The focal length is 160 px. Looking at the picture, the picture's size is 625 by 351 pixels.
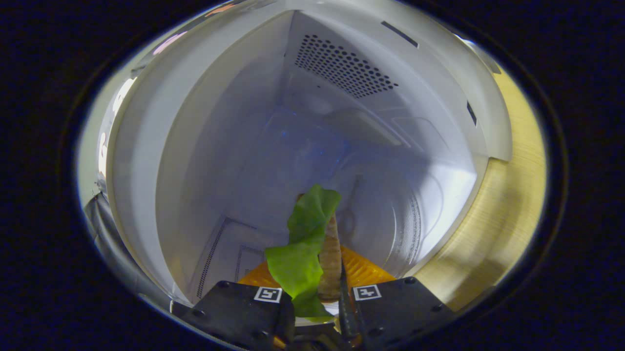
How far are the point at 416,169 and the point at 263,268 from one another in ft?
0.589

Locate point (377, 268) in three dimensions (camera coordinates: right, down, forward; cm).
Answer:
(4.5, 7.2, 8.6)

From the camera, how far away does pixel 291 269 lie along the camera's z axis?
76 millimetres

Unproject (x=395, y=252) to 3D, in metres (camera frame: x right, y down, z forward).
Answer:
(0.082, 0.084, 0.125)

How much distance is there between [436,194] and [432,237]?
0.157ft

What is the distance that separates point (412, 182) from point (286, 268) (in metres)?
0.152

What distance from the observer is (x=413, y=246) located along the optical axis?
0.114 metres

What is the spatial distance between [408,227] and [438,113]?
0.400 ft

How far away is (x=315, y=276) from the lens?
0.079 metres

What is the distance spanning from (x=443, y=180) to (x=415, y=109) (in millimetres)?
92

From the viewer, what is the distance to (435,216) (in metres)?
0.111

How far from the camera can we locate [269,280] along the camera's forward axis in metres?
0.076

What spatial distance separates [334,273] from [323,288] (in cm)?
1.5

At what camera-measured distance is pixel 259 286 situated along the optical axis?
0.209ft

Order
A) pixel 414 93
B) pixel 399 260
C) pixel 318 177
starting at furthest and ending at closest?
pixel 318 177, pixel 399 260, pixel 414 93

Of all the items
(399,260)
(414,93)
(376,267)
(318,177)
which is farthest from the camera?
(318,177)

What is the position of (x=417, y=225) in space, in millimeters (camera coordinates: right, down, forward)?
(102, 52, 122)

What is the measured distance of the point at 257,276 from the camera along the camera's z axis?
80 millimetres

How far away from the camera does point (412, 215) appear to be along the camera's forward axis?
5.19 inches

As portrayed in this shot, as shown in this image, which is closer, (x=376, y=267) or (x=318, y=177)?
(x=376, y=267)

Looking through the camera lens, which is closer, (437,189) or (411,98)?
(411,98)

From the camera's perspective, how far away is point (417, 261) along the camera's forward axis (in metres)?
0.101
